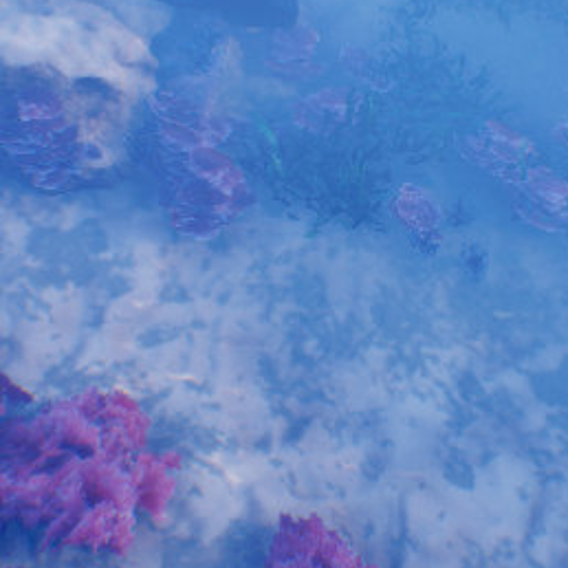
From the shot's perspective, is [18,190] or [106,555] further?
[18,190]

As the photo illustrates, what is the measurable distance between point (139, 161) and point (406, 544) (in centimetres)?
704

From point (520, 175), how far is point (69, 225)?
7652mm

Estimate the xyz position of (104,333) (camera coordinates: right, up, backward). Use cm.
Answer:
(-237, -58, -1021)

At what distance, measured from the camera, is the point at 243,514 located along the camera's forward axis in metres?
8.26

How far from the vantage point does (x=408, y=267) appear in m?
11.5

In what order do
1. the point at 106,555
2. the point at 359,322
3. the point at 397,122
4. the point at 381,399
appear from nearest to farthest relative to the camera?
1. the point at 106,555
2. the point at 381,399
3. the point at 359,322
4. the point at 397,122

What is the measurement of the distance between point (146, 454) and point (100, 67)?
617 centimetres

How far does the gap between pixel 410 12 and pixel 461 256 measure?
5966mm

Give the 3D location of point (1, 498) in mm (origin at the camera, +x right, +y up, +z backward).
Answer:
(-2558, -1898, -7369)

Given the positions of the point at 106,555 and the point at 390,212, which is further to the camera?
the point at 390,212

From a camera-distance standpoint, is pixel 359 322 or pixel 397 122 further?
pixel 397 122

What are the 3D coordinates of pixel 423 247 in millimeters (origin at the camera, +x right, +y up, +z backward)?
(2388, 654, -11708)

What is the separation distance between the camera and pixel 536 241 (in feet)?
39.3

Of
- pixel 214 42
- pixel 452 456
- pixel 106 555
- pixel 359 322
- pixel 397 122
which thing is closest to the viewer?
pixel 106 555

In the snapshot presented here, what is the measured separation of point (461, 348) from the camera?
10.4m

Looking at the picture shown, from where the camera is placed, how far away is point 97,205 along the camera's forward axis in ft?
37.9

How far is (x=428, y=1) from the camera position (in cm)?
1389

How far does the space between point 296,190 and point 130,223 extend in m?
2.80

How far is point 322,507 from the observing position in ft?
28.3

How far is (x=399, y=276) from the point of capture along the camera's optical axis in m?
11.3

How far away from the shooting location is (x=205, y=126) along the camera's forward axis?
12.1 metres

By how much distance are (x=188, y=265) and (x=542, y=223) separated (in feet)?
19.7
